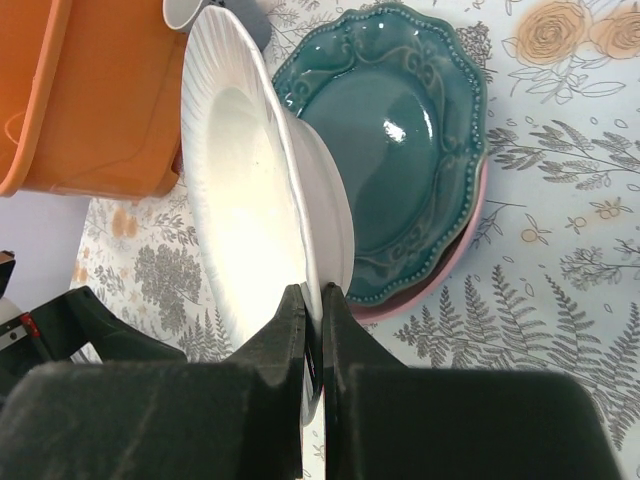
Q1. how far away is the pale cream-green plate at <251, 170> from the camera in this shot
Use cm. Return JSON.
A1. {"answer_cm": 21.6}

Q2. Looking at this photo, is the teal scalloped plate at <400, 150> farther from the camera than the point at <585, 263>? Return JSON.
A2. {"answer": true}

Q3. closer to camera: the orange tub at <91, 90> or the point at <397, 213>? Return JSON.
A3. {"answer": "point at <397, 213>"}

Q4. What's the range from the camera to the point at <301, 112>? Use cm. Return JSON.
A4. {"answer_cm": 31.7}

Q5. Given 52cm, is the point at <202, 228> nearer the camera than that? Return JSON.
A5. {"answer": true}

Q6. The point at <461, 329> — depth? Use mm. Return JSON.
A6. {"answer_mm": 263}

